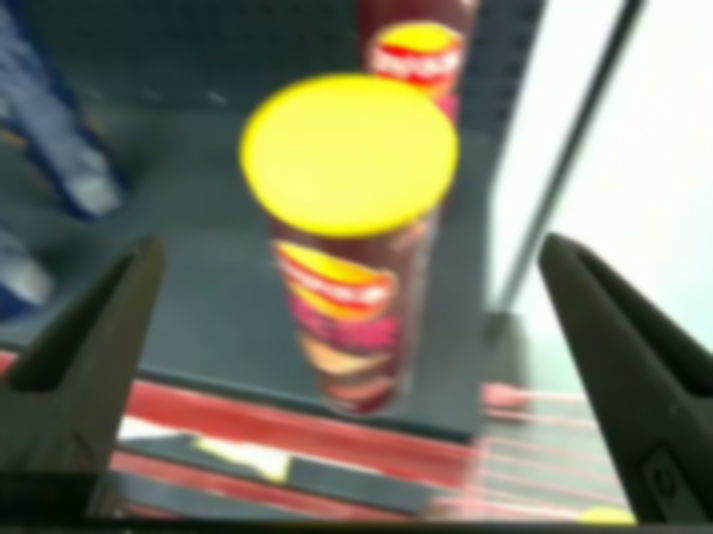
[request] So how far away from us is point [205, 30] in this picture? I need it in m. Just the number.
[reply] 0.45
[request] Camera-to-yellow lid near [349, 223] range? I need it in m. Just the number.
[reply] 0.13
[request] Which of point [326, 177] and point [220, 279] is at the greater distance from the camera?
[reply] point [220, 279]
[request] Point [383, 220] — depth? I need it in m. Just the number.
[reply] 0.13
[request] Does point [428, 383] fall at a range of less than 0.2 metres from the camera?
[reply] No
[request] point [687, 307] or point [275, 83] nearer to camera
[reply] point [275, 83]
